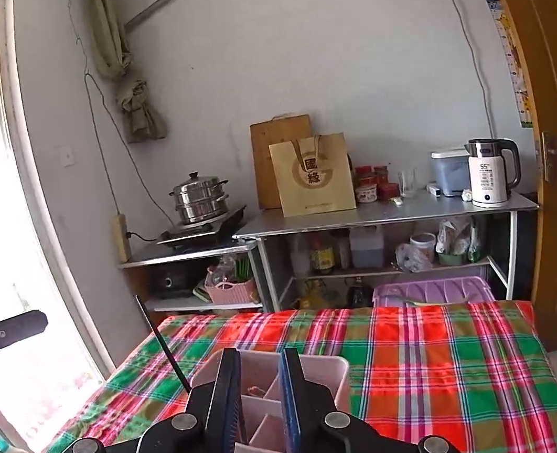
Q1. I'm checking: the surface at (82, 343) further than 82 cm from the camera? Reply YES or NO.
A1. YES.

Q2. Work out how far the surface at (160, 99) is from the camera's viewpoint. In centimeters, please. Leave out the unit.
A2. 167.8

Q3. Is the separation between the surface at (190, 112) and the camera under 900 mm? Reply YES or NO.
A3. NO.

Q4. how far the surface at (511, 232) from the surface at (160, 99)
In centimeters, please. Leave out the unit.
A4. 183.6

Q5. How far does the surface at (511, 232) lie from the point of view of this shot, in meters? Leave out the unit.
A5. 0.983

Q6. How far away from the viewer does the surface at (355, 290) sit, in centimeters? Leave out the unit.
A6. 159.0

